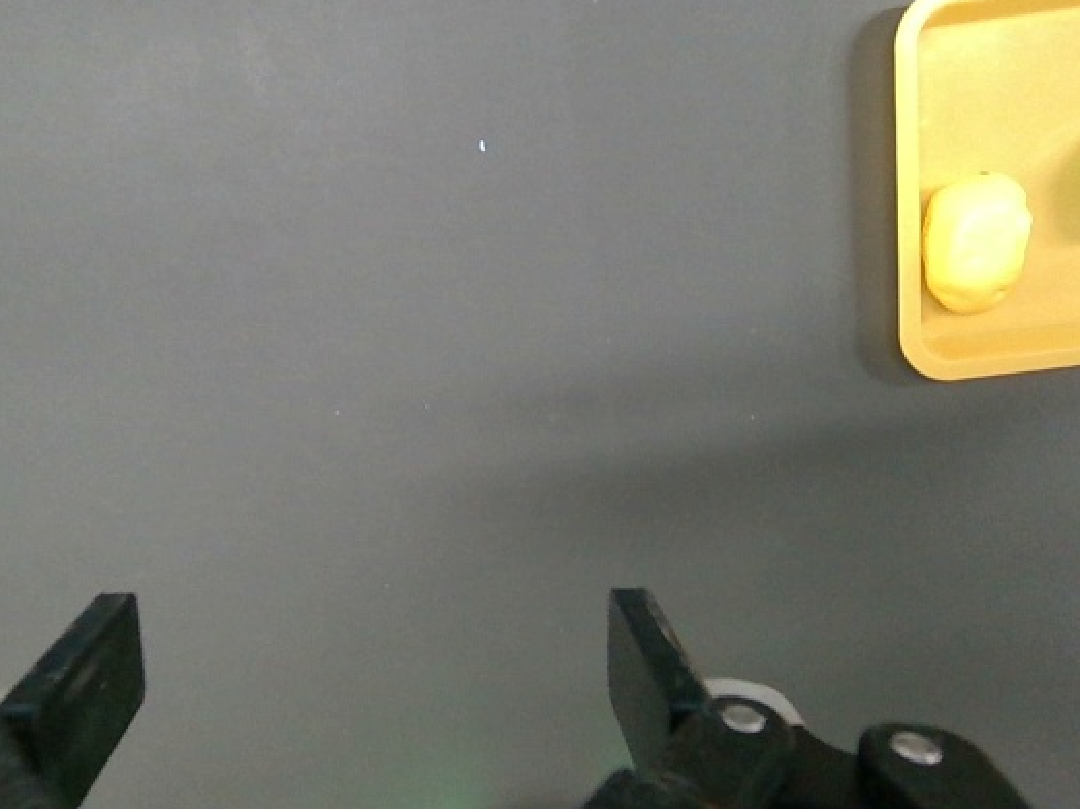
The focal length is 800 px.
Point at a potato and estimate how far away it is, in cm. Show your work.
Location: (975, 244)
Endpoints: (976, 176), (976, 312)
Apparent size = 312 − 176 = 136 px
Real size ≈ 9.0 cm
Depth = focal length × real size ÷ apparent size = 800 × 9.0 ÷ 136 = 52.9 cm
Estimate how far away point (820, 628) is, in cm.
61.6
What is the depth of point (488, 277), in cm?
57.3
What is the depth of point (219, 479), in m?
0.607
